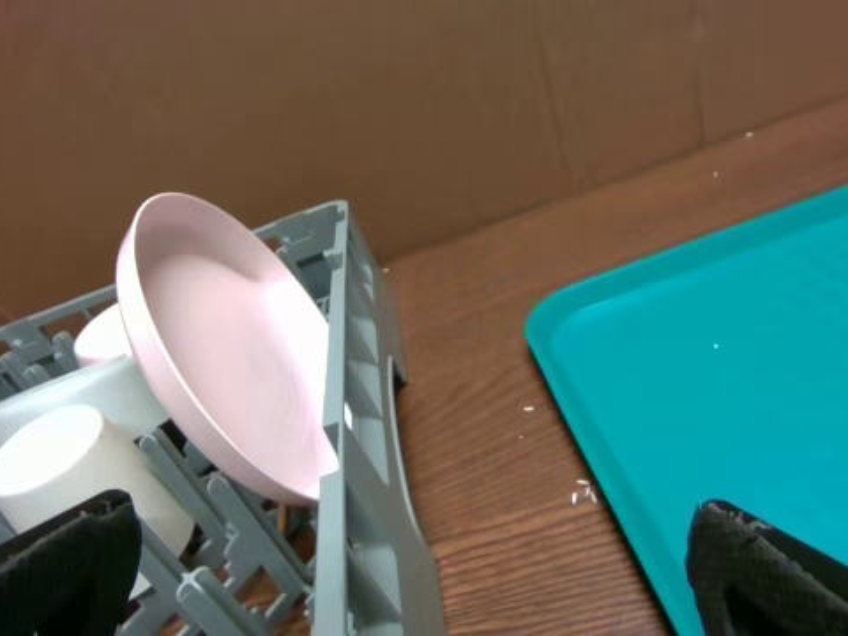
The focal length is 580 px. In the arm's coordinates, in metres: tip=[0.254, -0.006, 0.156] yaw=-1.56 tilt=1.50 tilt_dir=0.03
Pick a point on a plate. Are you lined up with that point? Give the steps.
Plate: at (219, 361)
Going straight down, the gripper lands: below the image
Gap right in the image ≈ -0.117 m
Gap up in the image ≈ 0.168 m
Image right, in the arm's axes = (cos(yaw), sin(yaw)) = (cos(-1.56), sin(-1.56)) = (0.011, -1.000)
Image up, in the arm's axes = (-sin(yaw), cos(yaw)) = (1.000, 0.011)
Move = gap right * image right + gap up * image up = -0.117 * (0.011, -1.000) + 0.168 * (1.000, 0.011) = (0.167, 0.119) m
Target = tip + move = (0.254, -0.006) + (0.167, 0.119) = (0.421, 0.113) m
Length of the move = sqrt(0.167^2 + 0.119^2) = 0.205 m
Lined up (within 0.02 m)? 0.205 >= 0.02, so no
